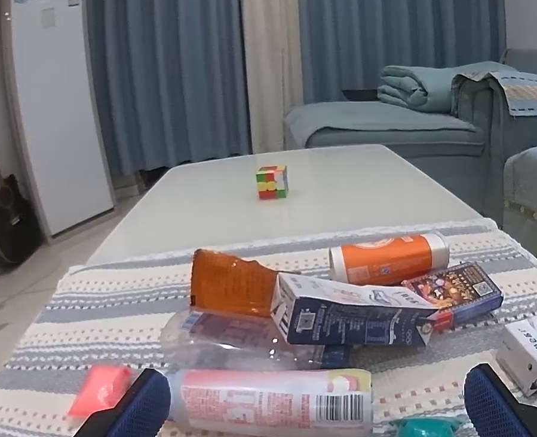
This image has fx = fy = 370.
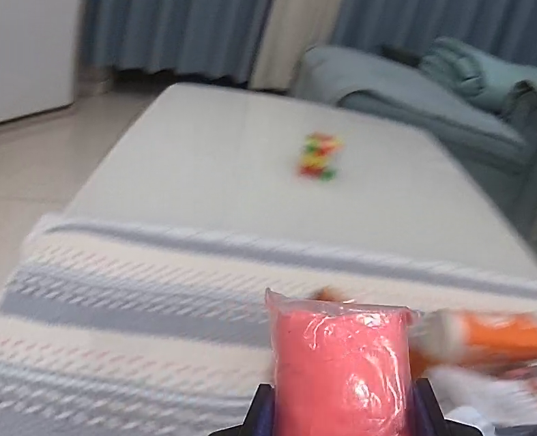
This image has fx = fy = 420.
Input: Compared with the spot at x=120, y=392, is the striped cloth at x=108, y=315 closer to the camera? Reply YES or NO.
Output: NO
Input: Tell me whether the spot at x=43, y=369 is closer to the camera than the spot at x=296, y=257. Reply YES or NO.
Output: YES
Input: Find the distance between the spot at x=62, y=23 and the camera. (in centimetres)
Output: 158.4 cm
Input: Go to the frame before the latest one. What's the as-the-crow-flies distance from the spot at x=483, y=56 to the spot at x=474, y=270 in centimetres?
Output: 245.8 cm
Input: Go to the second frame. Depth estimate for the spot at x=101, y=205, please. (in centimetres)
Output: 49.5 cm
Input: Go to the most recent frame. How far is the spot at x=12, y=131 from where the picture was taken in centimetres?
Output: 166.8 cm
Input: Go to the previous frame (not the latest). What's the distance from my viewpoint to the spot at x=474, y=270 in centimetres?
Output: 33.4 cm
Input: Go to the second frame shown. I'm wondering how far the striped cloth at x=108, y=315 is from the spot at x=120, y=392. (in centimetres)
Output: 8.1 cm
